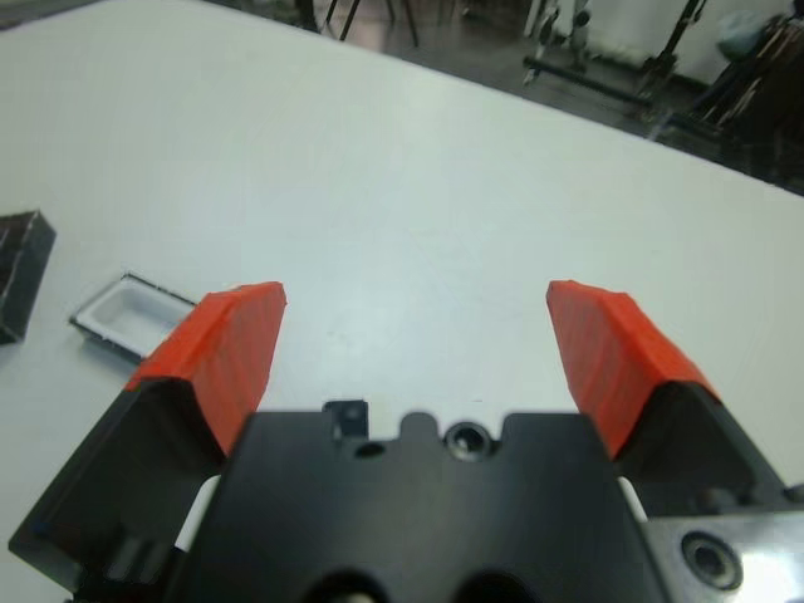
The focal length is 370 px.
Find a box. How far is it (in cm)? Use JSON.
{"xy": [130, 315], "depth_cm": 25.9}
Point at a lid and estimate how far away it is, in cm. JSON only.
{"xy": [21, 269], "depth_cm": 25.2}
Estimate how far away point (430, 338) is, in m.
0.28
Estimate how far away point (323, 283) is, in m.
0.30
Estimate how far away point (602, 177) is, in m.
0.45
